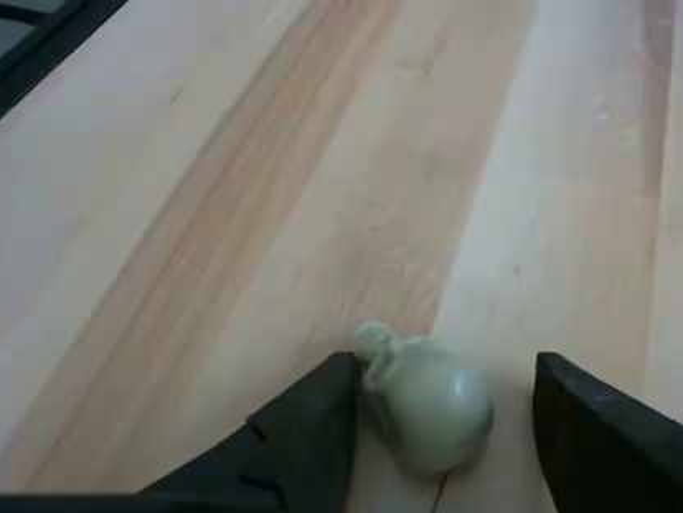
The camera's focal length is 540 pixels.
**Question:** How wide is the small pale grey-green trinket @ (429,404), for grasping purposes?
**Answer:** 0.023 meters

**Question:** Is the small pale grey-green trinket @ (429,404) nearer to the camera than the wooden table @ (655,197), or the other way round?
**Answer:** the small pale grey-green trinket

